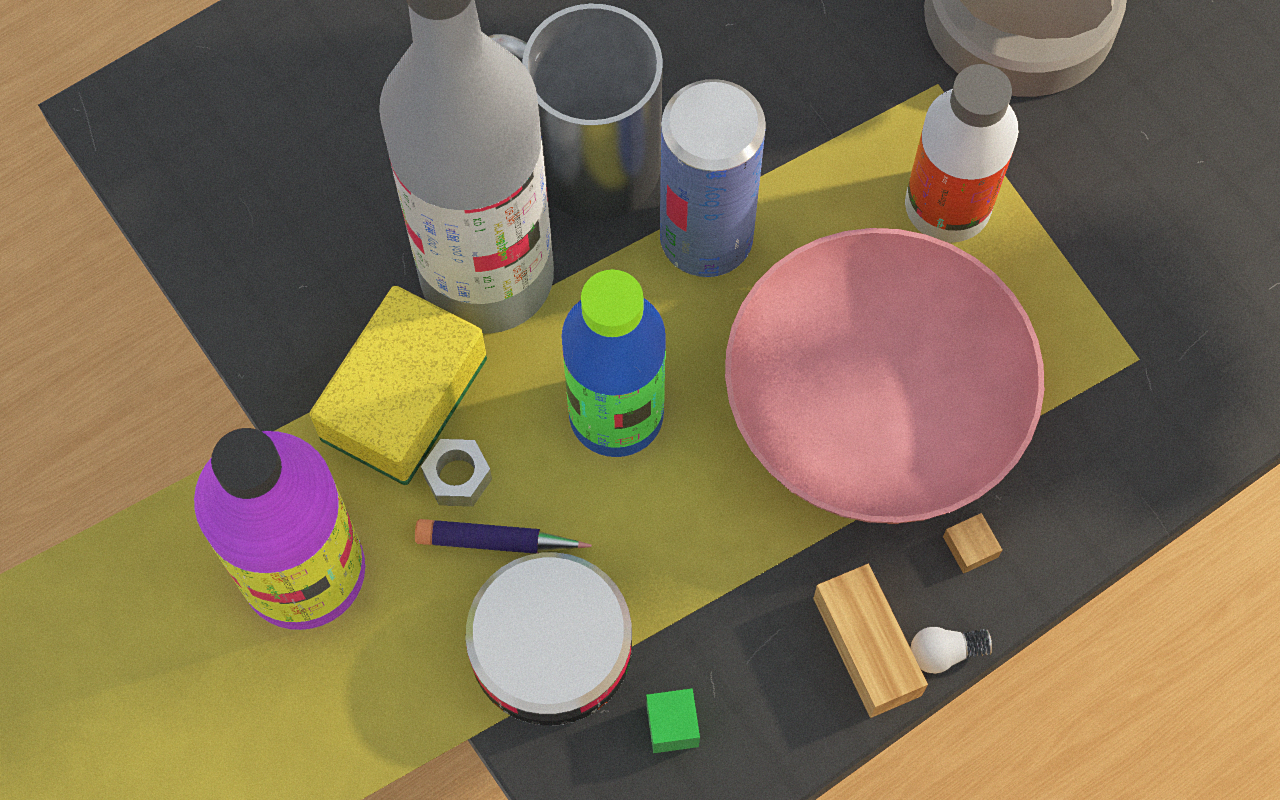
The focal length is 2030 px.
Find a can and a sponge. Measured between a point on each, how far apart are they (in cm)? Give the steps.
Can: pixel (710, 176), depth: about 102.8 cm
Sponge: pixel (399, 385), depth: about 107.7 cm
Difference in the image plane: about 19.5 cm
Depth difference = 107.7 - 102.8 = 4.9 cm
Total distance = sqrt(difference in the image plane^2 + depth difference^2) = sqrt(19.5^2 + 4.9^2) = 20.1 cm
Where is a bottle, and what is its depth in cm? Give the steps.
Pixel: (614, 366)
Edges: (564, 363), (664, 363)
Size in the image = 664 - 564 = 100 px
True size: about 5.0 cm
Depth = focal length * true size / size in the image = 2030 * 5.0 / 100 = 101.5 cm
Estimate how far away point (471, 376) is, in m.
1.11
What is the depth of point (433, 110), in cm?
93.4
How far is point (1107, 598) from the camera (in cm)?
178.8
